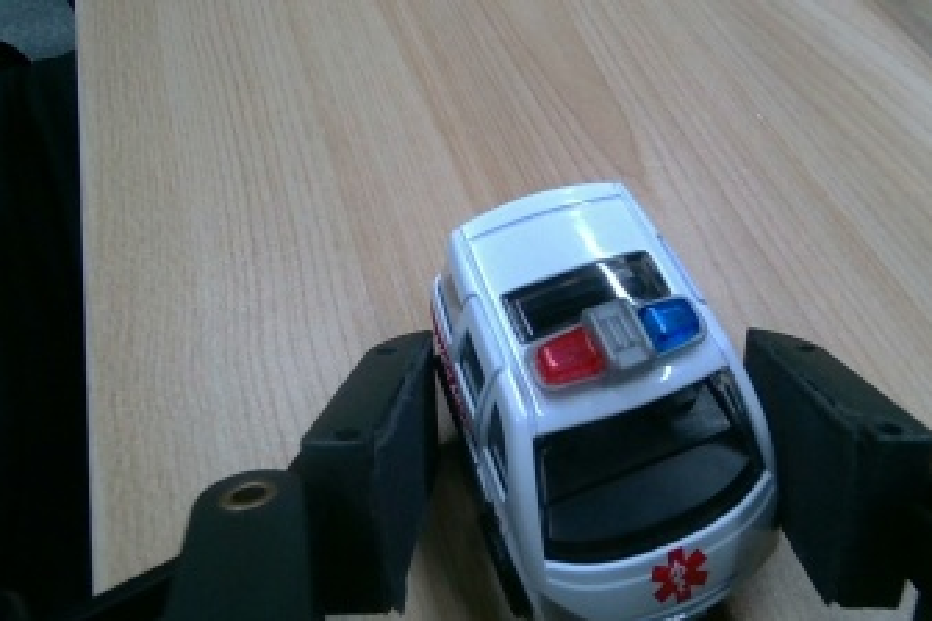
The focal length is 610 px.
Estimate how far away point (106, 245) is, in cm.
13.5
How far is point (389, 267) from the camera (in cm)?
13.1
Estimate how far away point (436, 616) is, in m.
0.097
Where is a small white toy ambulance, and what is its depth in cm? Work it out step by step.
Location: (600, 392)
Edges: (470, 449), (744, 371)
Apparent size = sqrt((744 - 470)^2 + (449 - 371)^2) = 285 px
True size: about 3.7 cm
Depth = focal length * true size / apparent size = 610 * 3.7 / 285 = 7.9 cm
